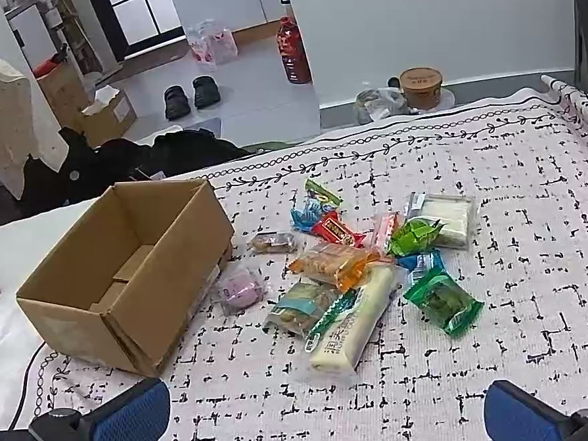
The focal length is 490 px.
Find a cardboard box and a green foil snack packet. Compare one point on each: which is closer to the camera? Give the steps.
Cardboard box: at (101, 254), depth ≈ 56.2 cm
Green foil snack packet: at (437, 295), depth ≈ 40.5 cm
Depths: 40.5 < 56.2
Closer to the camera: green foil snack packet
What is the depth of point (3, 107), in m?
1.140
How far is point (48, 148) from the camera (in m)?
1.181
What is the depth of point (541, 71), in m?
1.495
